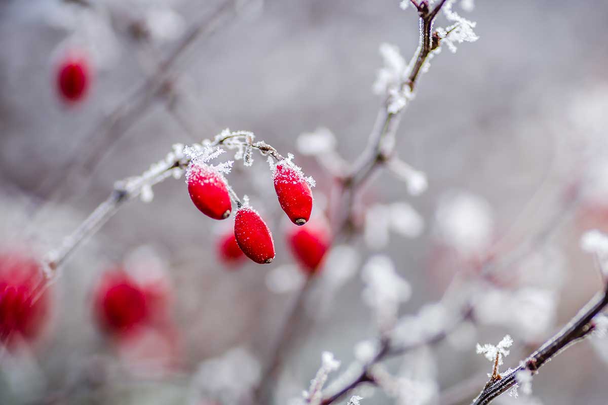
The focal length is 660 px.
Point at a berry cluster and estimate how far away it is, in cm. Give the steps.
Location: (252, 221)
Opposite edges: (186, 181), (328, 244)
Span in the image = √((328 − 186)² + (244 − 181)²) = 155 px
True span ≈ 2.4 cm
Depth = focal length × true span / span in the image = 660 × 2.4 / 155 = 10.2 cm
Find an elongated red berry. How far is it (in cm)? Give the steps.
Location: (293, 192)
Opposite edges: (281, 161), (304, 223)
Span in the image = √((304 − 281)² + (223 − 161)²) = 66 px
True span ≈ 1.0 cm
Depth = focal length × true span / span in the image = 660 × 1.0 / 66 = 10.0 cm
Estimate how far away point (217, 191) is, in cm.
9.8
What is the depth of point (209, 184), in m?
0.10
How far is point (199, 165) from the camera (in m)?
0.10
